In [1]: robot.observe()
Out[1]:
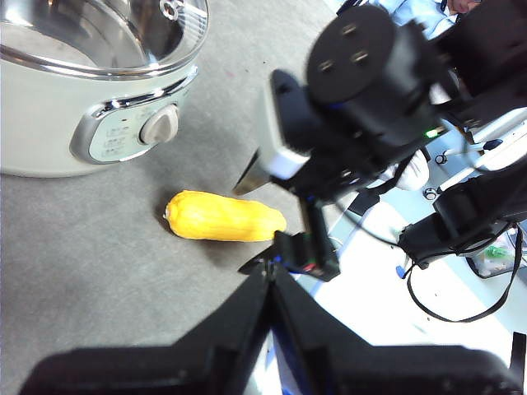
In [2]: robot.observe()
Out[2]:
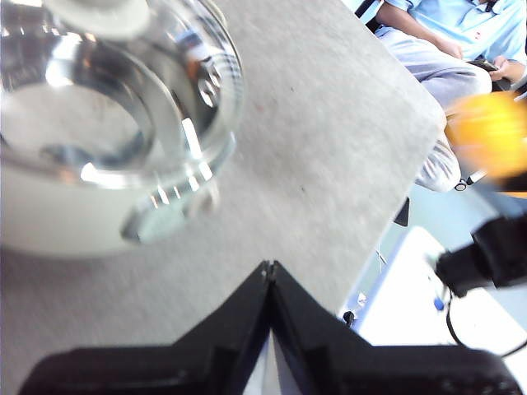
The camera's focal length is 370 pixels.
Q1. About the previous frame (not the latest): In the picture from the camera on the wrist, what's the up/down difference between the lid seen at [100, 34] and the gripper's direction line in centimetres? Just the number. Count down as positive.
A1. -9.4

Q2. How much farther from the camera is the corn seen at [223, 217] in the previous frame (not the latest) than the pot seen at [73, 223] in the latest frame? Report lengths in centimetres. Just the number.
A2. 10.3

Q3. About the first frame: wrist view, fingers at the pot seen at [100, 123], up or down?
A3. up

